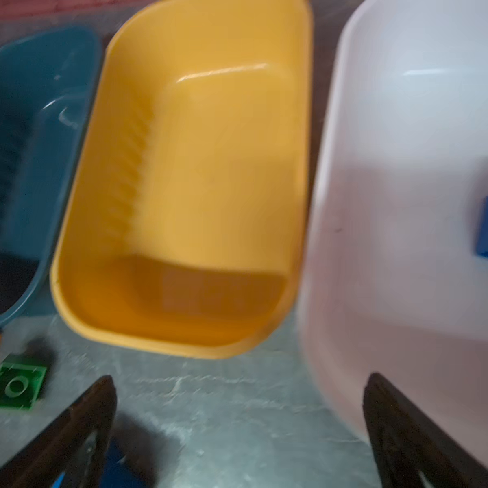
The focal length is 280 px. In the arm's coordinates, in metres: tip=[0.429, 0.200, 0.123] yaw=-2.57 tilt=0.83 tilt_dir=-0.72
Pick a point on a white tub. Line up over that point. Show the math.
White tub: at (399, 127)
Where the gripper would land: (278, 363)
Offset right in the picture ≈ 0.101 m
Offset up in the picture ≈ 0.156 m
Picture right, in the arm's axes = (cos(yaw), sin(yaw)) = (cos(-2.57), sin(-2.57)) = (-0.841, -0.541)
Picture up, in the arm's axes = (-sin(yaw), cos(yaw)) = (0.541, -0.841)
Move = offset right · picture right + offset up · picture up = 0.101 · (-0.841, -0.541) + 0.156 · (0.541, -0.841) = (-0.001, -0.186) m
Goal = tip + move = (0.429, 0.200) + (-0.001, -0.186) = (0.428, 0.014) m
Length of the move = √((-0.001)² + (-0.186)²) = 0.186 m
Lined up to begin with (within 0.02 m)? 0.186 ≥ 0.02, so no
